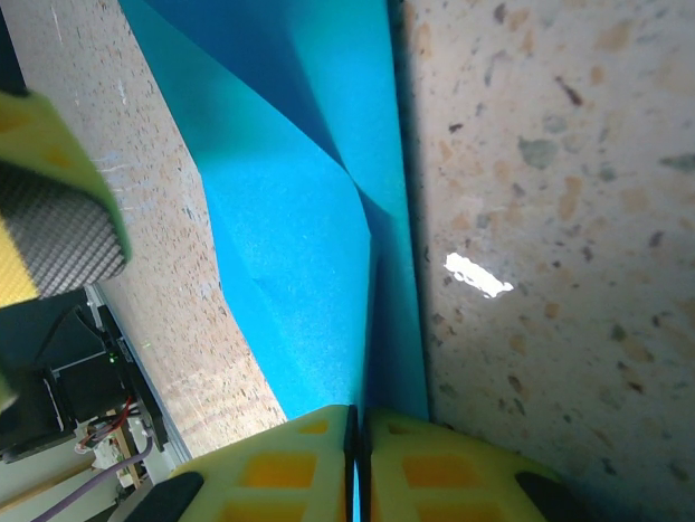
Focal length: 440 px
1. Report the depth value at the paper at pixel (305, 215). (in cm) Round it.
roughly 9 cm
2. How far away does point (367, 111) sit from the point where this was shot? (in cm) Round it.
roughly 7 cm
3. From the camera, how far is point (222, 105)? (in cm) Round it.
roughly 10 cm
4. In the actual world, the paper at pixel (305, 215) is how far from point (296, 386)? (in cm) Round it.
roughly 6 cm
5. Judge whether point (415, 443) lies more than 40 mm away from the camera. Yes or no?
yes
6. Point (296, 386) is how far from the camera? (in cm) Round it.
roughly 13 cm
